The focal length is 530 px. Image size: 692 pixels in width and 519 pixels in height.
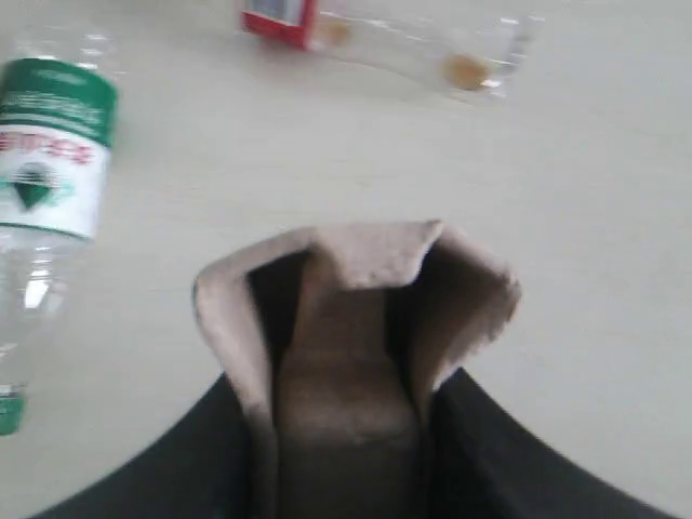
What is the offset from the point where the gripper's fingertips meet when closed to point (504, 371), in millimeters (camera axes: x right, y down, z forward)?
(91, 44, 184)

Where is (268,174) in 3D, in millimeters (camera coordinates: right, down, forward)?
(-47, -39, 333)

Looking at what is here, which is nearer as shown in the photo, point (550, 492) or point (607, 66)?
point (550, 492)

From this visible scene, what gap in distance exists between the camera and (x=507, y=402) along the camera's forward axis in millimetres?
300

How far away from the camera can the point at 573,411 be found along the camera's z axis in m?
0.299

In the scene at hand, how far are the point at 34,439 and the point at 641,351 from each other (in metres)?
0.345

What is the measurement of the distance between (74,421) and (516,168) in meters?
0.298

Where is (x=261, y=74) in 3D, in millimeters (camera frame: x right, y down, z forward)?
(-54, -107, 350)

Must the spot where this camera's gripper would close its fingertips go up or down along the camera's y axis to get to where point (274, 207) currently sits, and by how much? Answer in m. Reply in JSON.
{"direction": "up", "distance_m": 0.051}

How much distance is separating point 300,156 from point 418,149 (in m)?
0.075

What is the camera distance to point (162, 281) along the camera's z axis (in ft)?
1.047

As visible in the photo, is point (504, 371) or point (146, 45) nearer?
point (504, 371)

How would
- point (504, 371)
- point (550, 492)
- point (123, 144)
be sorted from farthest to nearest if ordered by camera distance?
point (123, 144) > point (504, 371) > point (550, 492)

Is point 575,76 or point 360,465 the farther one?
point 575,76

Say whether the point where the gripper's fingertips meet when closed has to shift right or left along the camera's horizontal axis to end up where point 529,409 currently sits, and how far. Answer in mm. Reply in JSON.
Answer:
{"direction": "right", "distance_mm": 104}

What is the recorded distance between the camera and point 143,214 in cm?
32.9

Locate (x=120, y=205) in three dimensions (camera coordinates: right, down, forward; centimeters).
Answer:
(-13.8, -1.9, 33.1)

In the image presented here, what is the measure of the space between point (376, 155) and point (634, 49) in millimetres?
180

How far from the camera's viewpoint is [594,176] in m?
0.328

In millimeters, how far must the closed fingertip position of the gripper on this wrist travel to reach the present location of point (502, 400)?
210

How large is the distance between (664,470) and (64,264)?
36.1cm

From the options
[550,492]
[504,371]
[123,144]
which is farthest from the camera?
[123,144]

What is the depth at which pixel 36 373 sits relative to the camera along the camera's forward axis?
1.010ft

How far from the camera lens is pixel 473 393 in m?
0.087

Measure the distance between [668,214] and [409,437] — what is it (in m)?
0.307

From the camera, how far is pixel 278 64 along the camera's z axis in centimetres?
35.1

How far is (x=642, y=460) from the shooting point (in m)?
0.293
